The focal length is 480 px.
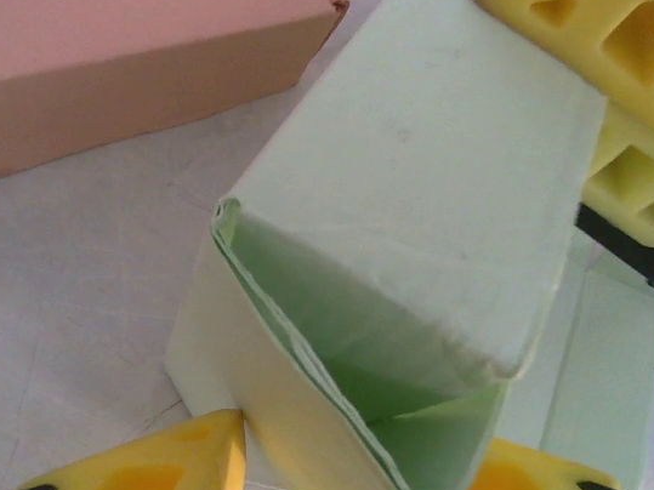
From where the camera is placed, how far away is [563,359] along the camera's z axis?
0.21 m

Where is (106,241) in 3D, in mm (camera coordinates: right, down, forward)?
(-66, -1, 139)

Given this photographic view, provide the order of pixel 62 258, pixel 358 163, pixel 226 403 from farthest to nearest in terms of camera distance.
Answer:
pixel 62 258 → pixel 226 403 → pixel 358 163

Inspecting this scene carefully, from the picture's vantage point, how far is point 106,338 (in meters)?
0.13

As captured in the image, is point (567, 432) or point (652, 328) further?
point (652, 328)

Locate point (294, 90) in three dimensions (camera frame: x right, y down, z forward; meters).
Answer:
(-0.013, -0.061, 0.188)

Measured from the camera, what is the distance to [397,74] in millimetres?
66

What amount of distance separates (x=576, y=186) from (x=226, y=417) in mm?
67

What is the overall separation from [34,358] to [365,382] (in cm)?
10.2

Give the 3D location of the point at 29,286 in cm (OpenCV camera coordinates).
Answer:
(-8.2, 1.1, 12.7)

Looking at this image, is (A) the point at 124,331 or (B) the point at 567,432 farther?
(B) the point at 567,432

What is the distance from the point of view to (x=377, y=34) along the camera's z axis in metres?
0.07

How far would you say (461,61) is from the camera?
7.1cm

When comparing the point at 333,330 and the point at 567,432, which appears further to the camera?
the point at 567,432

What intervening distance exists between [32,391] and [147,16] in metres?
0.10

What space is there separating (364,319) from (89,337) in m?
0.10

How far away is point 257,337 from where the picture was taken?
0.06 m

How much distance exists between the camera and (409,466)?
2.36 inches

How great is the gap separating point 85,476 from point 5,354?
0.07 metres

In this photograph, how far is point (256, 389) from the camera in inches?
2.97

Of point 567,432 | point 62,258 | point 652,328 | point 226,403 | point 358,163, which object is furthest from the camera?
point 652,328

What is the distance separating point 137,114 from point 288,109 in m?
0.06

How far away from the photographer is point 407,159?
6.0 cm
